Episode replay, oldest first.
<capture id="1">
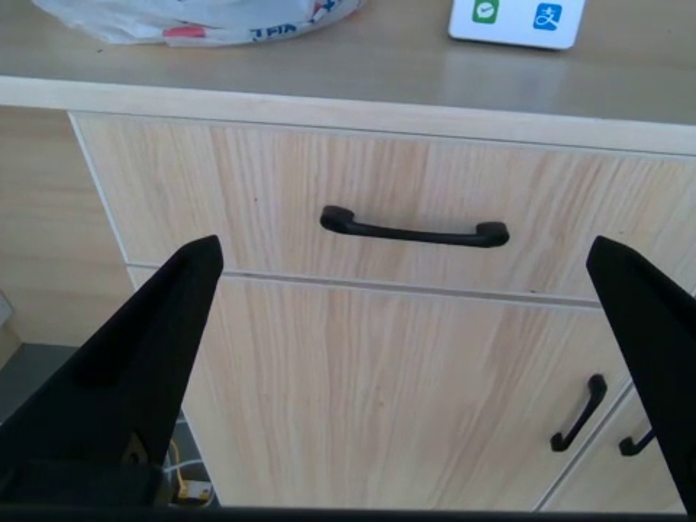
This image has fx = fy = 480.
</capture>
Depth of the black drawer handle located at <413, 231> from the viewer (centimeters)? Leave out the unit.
30.5
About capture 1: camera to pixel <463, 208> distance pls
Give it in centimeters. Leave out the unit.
30.2
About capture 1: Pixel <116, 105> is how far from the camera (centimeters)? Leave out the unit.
28.3
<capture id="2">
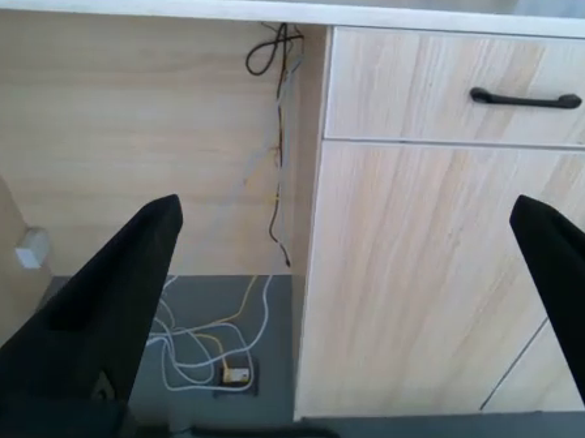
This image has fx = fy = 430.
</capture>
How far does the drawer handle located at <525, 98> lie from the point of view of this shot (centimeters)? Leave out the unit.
45.8
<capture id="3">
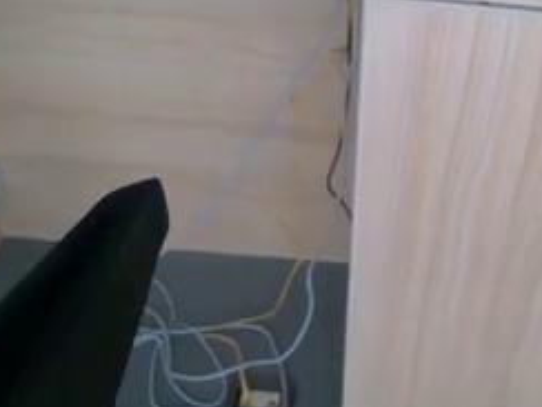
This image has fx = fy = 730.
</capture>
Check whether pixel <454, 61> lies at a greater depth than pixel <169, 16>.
no
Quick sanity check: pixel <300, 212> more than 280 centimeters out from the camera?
no
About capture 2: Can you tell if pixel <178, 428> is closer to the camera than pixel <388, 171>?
no
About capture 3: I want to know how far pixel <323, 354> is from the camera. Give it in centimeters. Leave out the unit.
129.7
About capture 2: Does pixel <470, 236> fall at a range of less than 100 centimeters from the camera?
yes
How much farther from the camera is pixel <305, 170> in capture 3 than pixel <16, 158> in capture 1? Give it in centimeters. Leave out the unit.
41.9
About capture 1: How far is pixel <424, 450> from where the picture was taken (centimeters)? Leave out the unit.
51.6
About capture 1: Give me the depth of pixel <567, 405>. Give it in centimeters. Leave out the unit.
43.4
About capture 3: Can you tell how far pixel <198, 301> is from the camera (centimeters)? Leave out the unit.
140.1
